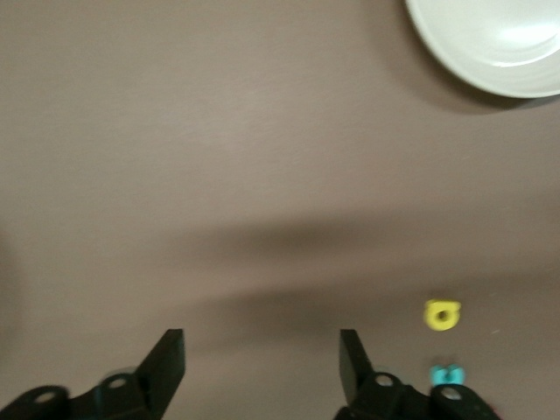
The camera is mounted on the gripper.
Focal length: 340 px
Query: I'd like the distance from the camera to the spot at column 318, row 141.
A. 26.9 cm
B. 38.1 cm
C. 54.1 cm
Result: A
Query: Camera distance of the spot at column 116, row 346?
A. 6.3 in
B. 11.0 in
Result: B
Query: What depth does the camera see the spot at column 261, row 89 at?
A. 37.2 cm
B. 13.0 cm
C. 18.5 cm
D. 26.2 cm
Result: D
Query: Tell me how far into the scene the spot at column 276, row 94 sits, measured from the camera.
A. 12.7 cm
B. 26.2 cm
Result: B
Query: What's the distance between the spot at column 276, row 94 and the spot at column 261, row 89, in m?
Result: 0.012 m
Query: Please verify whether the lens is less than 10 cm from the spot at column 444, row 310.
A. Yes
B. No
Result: B
